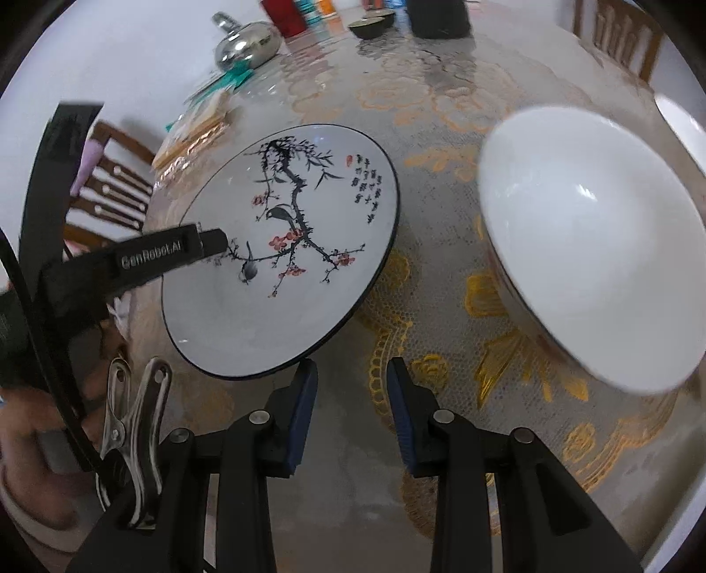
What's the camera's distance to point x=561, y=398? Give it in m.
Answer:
0.093 metres
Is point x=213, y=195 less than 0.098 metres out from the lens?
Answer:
No
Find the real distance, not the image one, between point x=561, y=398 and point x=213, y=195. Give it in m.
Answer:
0.260 metres
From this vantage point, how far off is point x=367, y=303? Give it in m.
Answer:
0.141 metres
